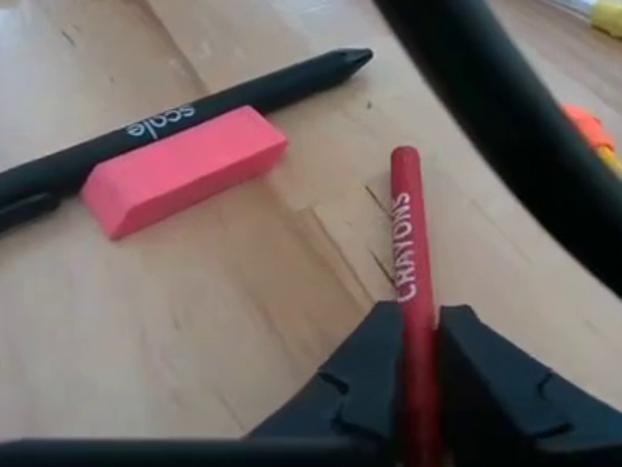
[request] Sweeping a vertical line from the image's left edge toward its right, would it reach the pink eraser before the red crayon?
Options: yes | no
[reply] yes
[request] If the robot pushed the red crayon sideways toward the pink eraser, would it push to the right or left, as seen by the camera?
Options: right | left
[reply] left
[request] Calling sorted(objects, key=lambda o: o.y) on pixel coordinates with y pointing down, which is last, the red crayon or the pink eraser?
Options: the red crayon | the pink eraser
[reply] the red crayon
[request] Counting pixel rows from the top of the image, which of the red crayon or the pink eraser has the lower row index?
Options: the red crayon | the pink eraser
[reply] the pink eraser
